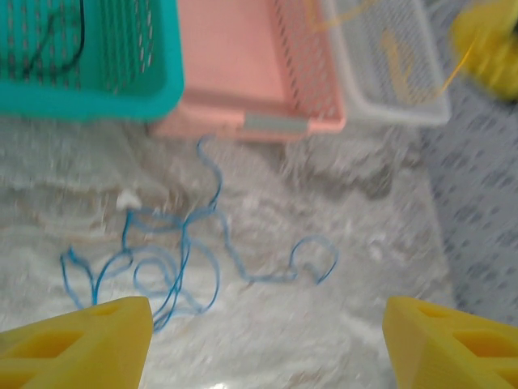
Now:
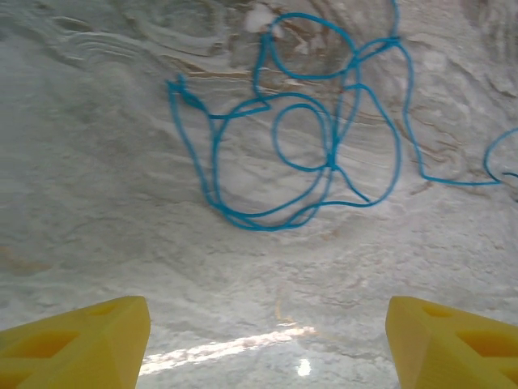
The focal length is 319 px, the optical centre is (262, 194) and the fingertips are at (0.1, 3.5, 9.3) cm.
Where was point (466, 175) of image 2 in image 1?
[278, 271]
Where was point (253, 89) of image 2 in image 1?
[122, 245]
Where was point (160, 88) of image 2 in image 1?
[55, 257]
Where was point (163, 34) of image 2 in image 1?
[57, 222]
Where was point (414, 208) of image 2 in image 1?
[242, 301]
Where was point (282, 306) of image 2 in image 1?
[148, 387]
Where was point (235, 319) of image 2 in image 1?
out of view
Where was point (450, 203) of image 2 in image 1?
[268, 293]
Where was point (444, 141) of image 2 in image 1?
[261, 252]
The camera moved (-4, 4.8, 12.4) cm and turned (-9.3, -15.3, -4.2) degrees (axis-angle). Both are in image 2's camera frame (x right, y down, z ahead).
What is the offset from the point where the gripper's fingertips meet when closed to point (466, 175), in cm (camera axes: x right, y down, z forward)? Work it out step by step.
Match in image 1: (278, 271)
Lens distortion: small
Corrected for the turn = (278, 271) rotated by (9.3, 15.3, 4.2) degrees = (361, 224)
Shift in x = 361 − 466 = -105 px
Pixels from centre = 361 − 262 = 99 px
Depth = (focal length × move right − pixels from centre × move ahead) ÷ shift = (319 × (-4) − 99 × 12.4) ÷ (-105) = (-1276 − 1227.6) ÷ (-105) = -2503.6 ÷ (-105) = 23.8 cm
Right of the camera ≈ 15.4 cm
Down from the camera ≈ -1.5 cm
Offset = (right, down, depth) − fingertips = (15.4, -1.5, 23.8) − (0.1, 3.5, 9.3) = (15.3, -5.0, 14.5) cm
Would the fingertips close on that exact spot? no
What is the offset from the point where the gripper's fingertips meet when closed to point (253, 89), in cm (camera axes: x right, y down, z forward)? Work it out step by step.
Match in image 1: (122, 245)
Lens distortion: small
Corrected for the turn = (122, 245) rotated by (9.3, 15.3, 4.2) degrees = (215, 184)
Shift in y = 184 − 89 = 95 px
Pixels from centre = 184 − 194 = -10 px
Depth = (focal length × move down − pixels from centre × move ahead) ÷ shift = (319 × 4.8 − (-10) × 12.4) ÷ 95 = (1531.2 − (-124)) ÷ 95 = 1655.2 ÷ 95 = 17.4 cm
Right of the camera = (x − centre x) × depth ÷ focal length = (253 − 262) × 17.4 ÷ 319 = -0.5 cm
Down from the camera = (y − centre y) × depth ÷ focal length = (89 − 194) × 17.4 ÷ 319 = -5.7 cm
Offset = (right, down, depth) − fingertips = (-0.5, -5.7, 17.4) − (0.1, 3.5, 9.3) = (-0.6, -9.2, 8.1) cm
Would the fingertips close on that exact spot? no
